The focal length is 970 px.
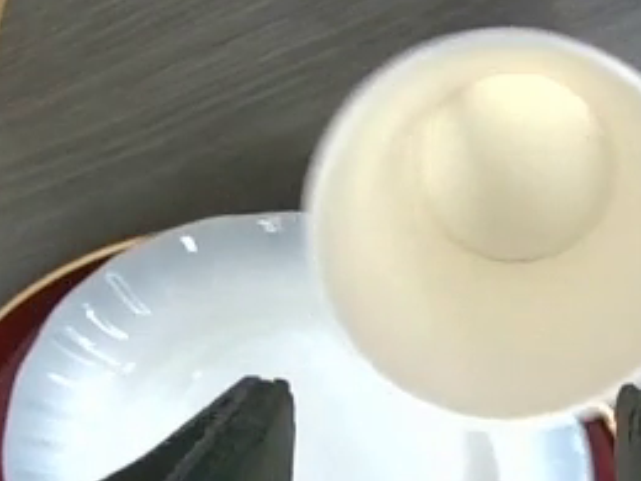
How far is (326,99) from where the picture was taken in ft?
1.158

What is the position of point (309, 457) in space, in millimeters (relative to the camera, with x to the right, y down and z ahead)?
(-3, 83, 371)

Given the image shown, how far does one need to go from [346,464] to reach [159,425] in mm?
71

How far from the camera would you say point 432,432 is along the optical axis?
1.163 feet

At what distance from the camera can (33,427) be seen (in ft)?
1.175

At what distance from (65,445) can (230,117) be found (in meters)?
0.132

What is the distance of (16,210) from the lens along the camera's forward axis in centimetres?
38.8

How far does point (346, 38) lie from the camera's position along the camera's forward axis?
1.137 feet

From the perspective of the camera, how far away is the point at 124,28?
1.191ft

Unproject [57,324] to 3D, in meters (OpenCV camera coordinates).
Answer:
(-0.087, 0.029, 0.344)

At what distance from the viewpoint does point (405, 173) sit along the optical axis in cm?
27.5

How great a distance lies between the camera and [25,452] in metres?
0.360

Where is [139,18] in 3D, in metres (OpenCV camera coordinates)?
(-0.063, -0.079, 0.361)

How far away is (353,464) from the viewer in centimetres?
36.7
